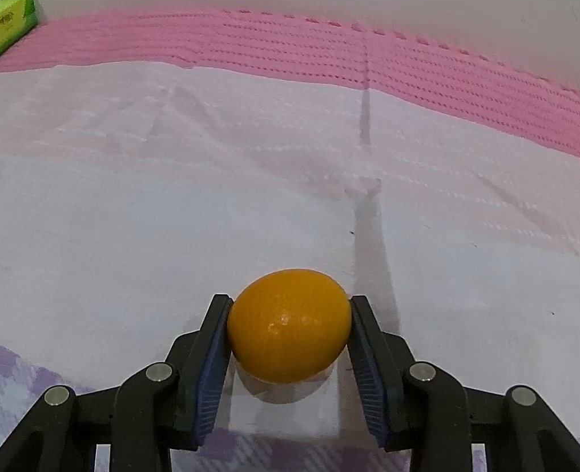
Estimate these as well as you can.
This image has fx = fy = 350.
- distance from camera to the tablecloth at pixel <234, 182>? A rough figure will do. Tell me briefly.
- Looks like 18 cm.
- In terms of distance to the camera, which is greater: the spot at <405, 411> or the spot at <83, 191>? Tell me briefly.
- Farther: the spot at <83, 191>
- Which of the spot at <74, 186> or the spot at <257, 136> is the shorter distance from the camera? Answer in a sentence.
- The spot at <74, 186> is in front.
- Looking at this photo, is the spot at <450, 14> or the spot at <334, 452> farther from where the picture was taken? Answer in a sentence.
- The spot at <450, 14> sits farther back.
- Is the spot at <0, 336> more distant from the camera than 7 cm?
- yep
